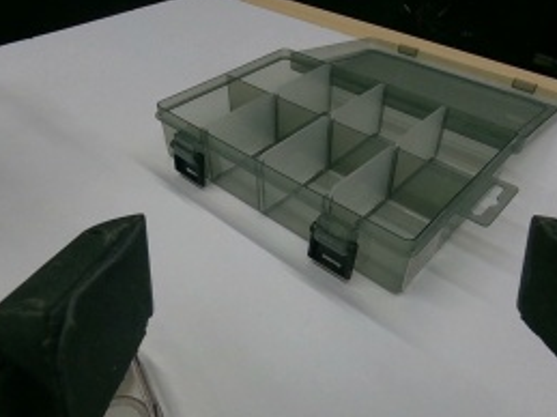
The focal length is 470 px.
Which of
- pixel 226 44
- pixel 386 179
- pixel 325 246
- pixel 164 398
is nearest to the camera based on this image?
pixel 164 398

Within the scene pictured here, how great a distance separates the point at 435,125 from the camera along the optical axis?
30.2cm

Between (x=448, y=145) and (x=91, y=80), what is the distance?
1.034 ft

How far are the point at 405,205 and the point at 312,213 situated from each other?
0.07 meters

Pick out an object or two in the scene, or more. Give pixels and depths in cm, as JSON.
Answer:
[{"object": "box", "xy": [345, 157], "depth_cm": 30.6}]

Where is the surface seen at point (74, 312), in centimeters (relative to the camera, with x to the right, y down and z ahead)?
(-2.9, 1.5, 6.7)

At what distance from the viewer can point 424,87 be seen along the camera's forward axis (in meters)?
0.40

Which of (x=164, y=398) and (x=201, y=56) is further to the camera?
(x=201, y=56)

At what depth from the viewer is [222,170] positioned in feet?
0.96

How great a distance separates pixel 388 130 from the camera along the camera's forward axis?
35.1 cm

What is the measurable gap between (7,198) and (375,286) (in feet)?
0.77

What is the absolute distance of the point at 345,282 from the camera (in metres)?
0.25

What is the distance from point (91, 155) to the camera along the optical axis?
338mm

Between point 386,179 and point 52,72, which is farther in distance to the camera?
point 52,72

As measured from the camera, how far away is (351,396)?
7.83 inches

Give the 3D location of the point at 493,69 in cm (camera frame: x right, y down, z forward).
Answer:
(22.1, -14.2, 47.1)

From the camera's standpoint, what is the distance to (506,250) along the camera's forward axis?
0.26 m

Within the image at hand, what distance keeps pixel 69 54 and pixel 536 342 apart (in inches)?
18.54
